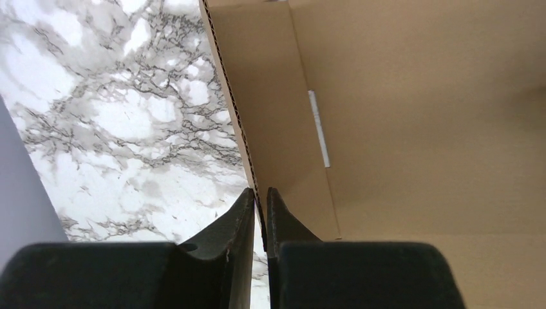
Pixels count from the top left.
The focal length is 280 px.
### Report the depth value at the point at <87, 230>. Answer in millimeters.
371

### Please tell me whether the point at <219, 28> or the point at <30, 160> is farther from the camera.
point at <30, 160>

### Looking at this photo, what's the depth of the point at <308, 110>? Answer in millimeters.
201

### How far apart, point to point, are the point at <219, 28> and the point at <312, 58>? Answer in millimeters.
73

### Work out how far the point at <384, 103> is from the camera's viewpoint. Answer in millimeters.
183

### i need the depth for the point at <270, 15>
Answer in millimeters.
188

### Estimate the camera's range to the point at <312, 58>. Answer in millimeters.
189

